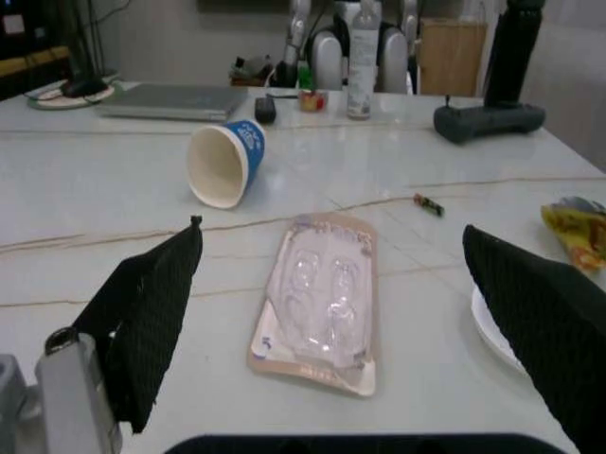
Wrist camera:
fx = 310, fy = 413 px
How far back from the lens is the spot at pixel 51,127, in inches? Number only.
25.4
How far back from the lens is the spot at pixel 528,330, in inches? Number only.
3.4
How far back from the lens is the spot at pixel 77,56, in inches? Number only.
87.4
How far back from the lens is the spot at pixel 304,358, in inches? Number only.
10.1
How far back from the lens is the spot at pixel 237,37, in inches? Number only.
91.0
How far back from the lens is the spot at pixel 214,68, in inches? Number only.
95.2
